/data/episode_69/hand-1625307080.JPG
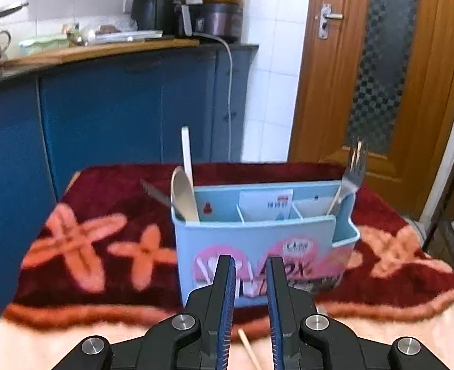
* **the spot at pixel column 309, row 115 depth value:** 146.8 cm.
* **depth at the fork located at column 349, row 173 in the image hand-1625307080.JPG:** 30.6 cm.
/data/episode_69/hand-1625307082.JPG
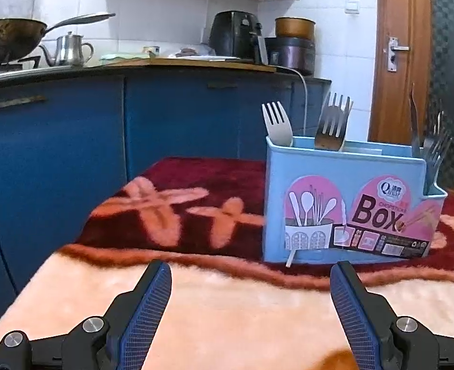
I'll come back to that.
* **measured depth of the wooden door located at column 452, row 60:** 103.6 cm.
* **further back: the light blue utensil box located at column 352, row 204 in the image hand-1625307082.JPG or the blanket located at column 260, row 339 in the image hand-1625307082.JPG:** The light blue utensil box.
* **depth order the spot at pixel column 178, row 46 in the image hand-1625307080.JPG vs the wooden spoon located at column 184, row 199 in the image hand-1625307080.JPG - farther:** The spot at pixel column 178, row 46 in the image hand-1625307080.JPG.
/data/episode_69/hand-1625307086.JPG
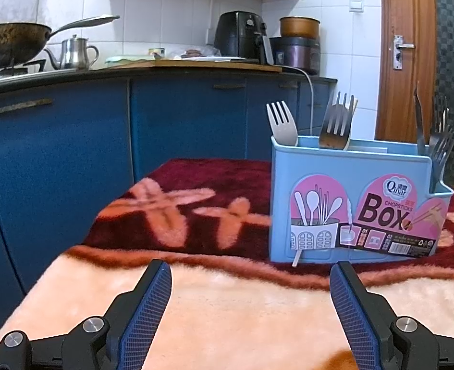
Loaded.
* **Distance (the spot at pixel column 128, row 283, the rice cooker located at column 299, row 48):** 146.7 cm.
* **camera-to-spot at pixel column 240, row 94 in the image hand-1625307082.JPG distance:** 102.9 cm.
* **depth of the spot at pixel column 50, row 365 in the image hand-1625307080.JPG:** 20.1 cm.
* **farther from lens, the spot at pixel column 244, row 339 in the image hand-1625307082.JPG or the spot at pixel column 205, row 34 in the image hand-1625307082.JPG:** The spot at pixel column 205, row 34 in the image hand-1625307082.JPG.
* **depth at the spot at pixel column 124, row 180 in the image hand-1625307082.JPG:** 75.2 cm.
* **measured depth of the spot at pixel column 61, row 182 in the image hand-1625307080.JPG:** 70.5 cm.
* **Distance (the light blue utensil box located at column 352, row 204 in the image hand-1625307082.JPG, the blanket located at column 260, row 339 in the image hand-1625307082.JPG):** 13.8 cm.
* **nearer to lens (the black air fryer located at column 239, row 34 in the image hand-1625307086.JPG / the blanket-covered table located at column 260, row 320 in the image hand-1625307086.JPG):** The blanket-covered table.
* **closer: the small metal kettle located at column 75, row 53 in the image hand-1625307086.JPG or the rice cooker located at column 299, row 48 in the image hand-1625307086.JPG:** The small metal kettle.
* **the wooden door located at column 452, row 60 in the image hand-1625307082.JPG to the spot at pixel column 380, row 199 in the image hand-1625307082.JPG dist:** 138.4 cm.
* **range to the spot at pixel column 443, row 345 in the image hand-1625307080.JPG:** 22.5 cm.
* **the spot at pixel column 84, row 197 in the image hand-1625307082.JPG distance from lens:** 66.9 cm.
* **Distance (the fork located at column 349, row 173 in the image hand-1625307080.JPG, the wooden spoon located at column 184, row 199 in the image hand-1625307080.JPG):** 17.9 cm.
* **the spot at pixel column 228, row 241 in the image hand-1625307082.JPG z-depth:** 30.0 cm.
